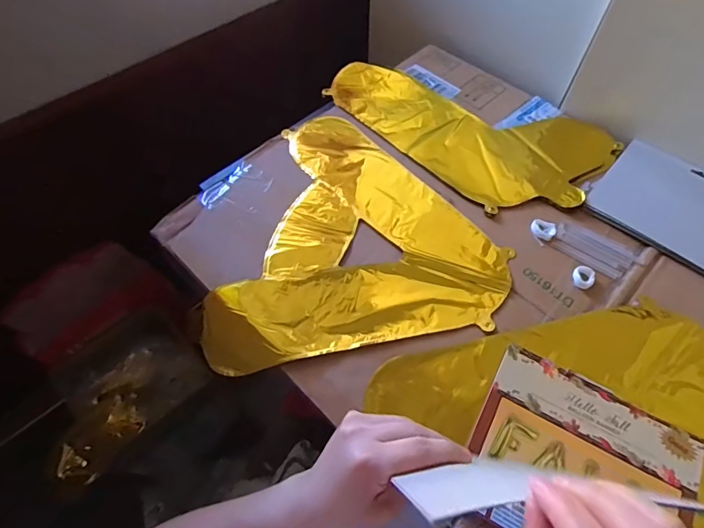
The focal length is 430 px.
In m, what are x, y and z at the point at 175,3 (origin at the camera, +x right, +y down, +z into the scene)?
(-0.356, -0.525, 0.868)

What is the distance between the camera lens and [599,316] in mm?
495

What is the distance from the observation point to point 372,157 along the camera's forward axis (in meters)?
0.630

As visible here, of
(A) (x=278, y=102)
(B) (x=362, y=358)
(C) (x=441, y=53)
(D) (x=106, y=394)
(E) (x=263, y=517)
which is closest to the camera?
(E) (x=263, y=517)

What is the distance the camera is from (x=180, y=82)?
906 millimetres

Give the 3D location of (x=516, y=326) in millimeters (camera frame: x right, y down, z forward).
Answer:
(183, 70, 486)

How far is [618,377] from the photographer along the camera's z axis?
18.15 inches

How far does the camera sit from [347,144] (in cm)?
64.2

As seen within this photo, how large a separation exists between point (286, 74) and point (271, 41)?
0.096 m

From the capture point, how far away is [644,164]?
2.020 ft

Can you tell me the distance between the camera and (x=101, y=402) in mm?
931

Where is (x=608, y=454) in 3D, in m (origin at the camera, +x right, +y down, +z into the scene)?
(0.246, 0.183, 0.420)

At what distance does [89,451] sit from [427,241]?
2.577 ft

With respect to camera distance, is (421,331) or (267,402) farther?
(267,402)

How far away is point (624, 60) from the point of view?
582mm

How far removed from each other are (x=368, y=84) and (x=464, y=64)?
0.607 feet

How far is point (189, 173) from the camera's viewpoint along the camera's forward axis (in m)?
1.071

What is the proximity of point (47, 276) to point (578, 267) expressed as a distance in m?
1.001

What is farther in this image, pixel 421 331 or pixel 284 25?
pixel 284 25

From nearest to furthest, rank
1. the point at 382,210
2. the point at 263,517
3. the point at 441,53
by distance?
the point at 263,517 < the point at 382,210 < the point at 441,53

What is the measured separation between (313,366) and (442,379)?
0.451ft

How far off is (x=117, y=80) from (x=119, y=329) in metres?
0.573
